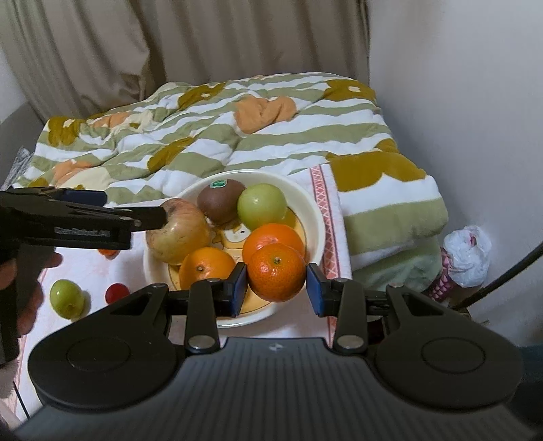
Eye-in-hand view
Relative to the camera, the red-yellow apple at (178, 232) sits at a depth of 23.4 cm.
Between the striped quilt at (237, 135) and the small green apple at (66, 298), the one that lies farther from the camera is the striped quilt.
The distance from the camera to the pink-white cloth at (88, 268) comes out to 29.0 cm.
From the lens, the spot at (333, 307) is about 9.7 cm away.
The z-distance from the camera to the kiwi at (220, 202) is 28.4 cm.
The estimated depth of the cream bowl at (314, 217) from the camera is 26.5 cm.
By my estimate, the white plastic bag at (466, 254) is 49.0 cm from the camera.
